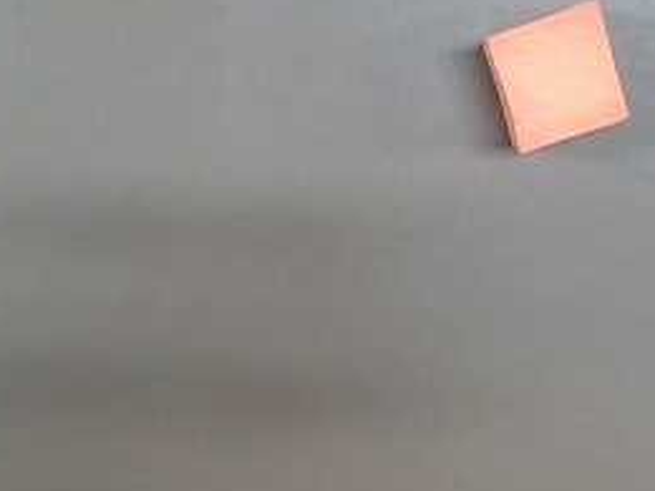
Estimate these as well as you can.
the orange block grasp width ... 61 millimetres
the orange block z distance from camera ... 507 millimetres
